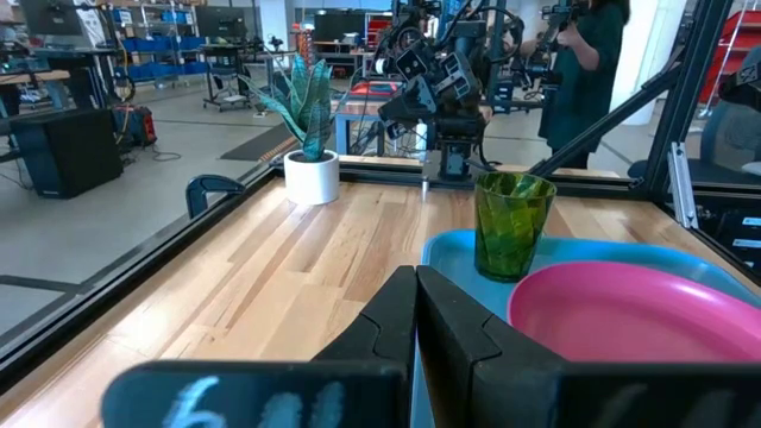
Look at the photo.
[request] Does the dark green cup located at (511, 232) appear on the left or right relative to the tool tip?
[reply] Confirmed: right.
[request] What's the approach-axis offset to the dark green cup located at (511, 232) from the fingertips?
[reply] About 0.306 metres, forward only.
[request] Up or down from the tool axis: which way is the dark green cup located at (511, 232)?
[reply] You'd move down.
